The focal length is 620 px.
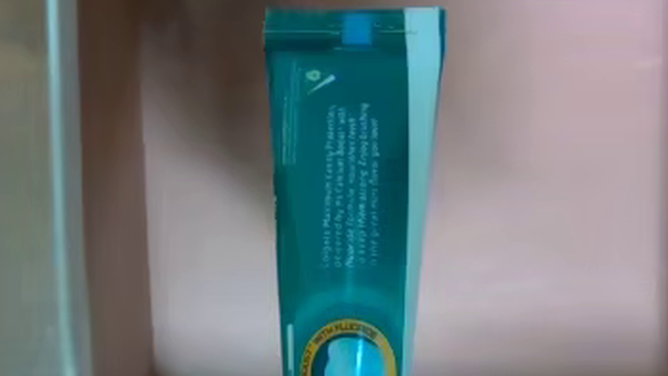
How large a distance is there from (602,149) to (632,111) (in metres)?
0.018

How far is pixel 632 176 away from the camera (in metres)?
0.225

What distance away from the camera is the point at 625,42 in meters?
0.224

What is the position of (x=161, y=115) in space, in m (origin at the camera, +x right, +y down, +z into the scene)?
(-0.054, -0.022, 0.197)

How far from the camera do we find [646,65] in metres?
0.226

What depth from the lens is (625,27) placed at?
0.224 m

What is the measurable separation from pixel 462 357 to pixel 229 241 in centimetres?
9.1

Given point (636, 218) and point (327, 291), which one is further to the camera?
point (636, 218)

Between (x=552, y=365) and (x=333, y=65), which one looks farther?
(x=552, y=365)

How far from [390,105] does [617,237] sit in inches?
6.98

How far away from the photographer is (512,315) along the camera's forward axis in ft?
0.711

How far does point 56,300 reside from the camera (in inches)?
7.66

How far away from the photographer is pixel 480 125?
0.213m

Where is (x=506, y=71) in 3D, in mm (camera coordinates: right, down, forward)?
(59, -39, 214)

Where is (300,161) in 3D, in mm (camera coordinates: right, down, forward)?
(-4, -3, 77)

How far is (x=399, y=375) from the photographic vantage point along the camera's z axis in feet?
0.251

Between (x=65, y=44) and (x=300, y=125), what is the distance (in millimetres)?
144

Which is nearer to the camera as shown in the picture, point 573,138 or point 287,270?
point 287,270

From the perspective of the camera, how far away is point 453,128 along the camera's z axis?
21.2cm

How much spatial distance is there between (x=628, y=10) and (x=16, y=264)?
0.734 ft

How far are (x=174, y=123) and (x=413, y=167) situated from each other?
135 millimetres
